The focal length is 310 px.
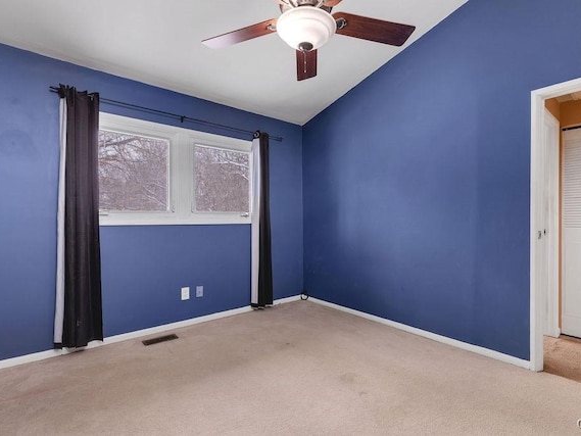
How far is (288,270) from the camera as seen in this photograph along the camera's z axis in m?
4.21

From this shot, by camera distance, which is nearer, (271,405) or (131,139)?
(271,405)

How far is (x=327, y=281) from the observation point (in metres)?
4.02

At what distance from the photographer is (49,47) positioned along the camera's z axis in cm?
242

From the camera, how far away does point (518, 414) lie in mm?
1766

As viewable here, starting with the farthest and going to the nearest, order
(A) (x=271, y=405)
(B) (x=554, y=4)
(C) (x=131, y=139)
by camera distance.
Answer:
(C) (x=131, y=139) > (B) (x=554, y=4) > (A) (x=271, y=405)

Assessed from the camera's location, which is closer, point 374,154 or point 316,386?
point 316,386

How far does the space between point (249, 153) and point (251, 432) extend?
2.93m

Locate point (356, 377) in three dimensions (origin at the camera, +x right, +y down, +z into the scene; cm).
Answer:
(46, 110, 218)

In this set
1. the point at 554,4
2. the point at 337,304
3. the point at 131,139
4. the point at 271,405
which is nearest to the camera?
the point at 271,405

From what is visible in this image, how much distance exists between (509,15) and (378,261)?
7.79ft

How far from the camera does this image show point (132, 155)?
3.00 meters

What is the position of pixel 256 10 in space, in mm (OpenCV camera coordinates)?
(-250, -1541, 2333)

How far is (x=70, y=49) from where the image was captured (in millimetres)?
2462

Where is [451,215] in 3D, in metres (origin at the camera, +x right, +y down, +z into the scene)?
(1.43, -0.02, 2.78)

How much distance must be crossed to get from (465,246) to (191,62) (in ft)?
9.49

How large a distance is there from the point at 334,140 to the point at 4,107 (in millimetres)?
3096

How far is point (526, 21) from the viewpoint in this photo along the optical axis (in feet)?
7.70

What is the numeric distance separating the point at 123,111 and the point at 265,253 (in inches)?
82.0

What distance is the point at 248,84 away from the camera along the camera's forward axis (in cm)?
327

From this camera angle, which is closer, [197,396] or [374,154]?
[197,396]

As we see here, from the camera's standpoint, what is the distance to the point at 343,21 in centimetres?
169

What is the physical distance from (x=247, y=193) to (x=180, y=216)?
0.91 metres
